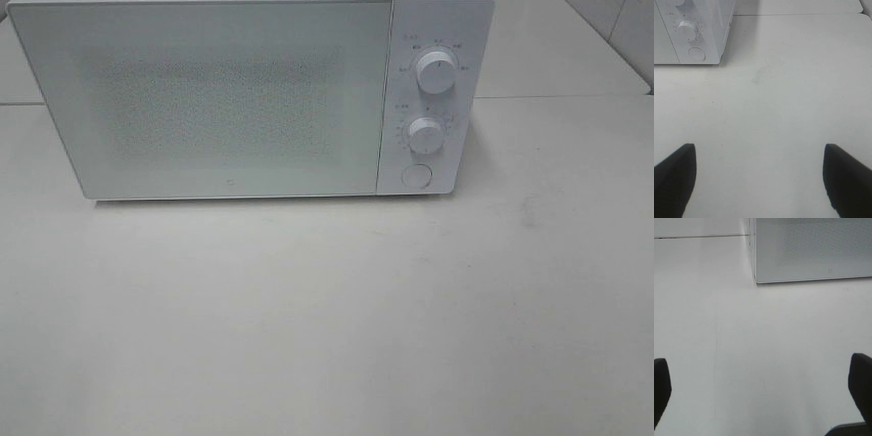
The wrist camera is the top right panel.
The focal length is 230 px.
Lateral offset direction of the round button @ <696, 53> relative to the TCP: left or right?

Going by the photo, left.

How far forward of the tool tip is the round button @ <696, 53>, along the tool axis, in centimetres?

That'd be 41.0 centimetres.

